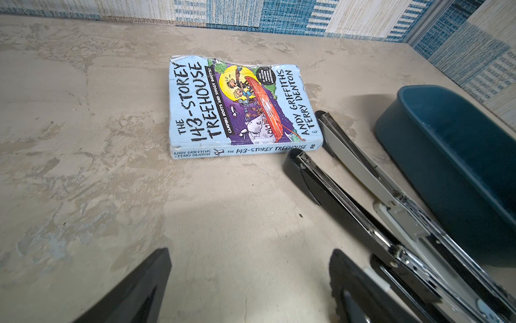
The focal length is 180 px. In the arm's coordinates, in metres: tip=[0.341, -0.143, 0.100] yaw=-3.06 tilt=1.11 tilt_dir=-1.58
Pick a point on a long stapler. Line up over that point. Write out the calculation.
Long stapler: pixel (346, 197)
Where the gripper would land: (228, 276)
Gap right in the picture ≈ 0.122 m
Gap up in the picture ≈ 0.067 m
Picture right, in the arm's axes = (cos(yaw), sin(yaw)) = (cos(-3.06), sin(-3.06)) = (-0.997, -0.082)
Picture up, in the arm's axes = (-sin(yaw), cos(yaw)) = (0.082, -0.997)
Move = gap right × picture right + gap up × picture up = 0.122 × (-0.997, -0.082) + 0.067 × (0.082, -0.997) = (-0.116, -0.077) m
New position = tip + move = (0.341, -0.143) + (-0.116, -0.077) = (0.225, -0.220) m
Distance to move = √((-0.116)² + (-0.077)²) = 0.139 m
Already lined up (within 0.02 m)? 0.139 ≥ 0.02, so no
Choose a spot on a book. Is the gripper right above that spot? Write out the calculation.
Book: pixel (237, 106)
Where the gripper would land: (228, 276)
Gap right in the picture ≈ -0.003 m
Gap up in the picture ≈ 0.176 m
Picture right, in the arm's axes = (cos(yaw), sin(yaw)) = (cos(-3.06), sin(-3.06)) = (-0.997, -0.082)
Picture up, in the arm's axes = (-sin(yaw), cos(yaw)) = (0.082, -0.997)
Move = gap right × picture right + gap up × picture up = -0.003 × (-0.997, -0.082) + 0.176 × (0.082, -0.997) = (0.017, -0.175) m
New position = tip + move = (0.341, -0.143) + (0.017, -0.175) = (0.358, -0.318) m
Distance to move = √(0.017² + (-0.175)²) = 0.176 m
Lined up (within 0.02 m)? 0.176 ≥ 0.02, so no
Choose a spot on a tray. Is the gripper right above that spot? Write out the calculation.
Tray: pixel (447, 156)
Where the gripper would land: (228, 276)
Gap right in the picture ≈ 0.243 m
Gap up in the picture ≈ 0.109 m
Picture right, in the arm's axes = (cos(yaw), sin(yaw)) = (cos(-3.06), sin(-3.06)) = (-0.997, -0.082)
Picture up, in the arm's axes = (-sin(yaw), cos(yaw)) = (0.082, -0.997)
Move = gap right × picture right + gap up × picture up = 0.243 × (-0.997, -0.082) + 0.109 × (0.082, -0.997) = (-0.233, -0.129) m
New position = tip + move = (0.341, -0.143) + (-0.233, -0.129) = (0.108, -0.272) m
Distance to move = √((-0.233)² + (-0.129)²) = 0.266 m
Lined up (within 0.02 m)? 0.266 ≥ 0.02, so no
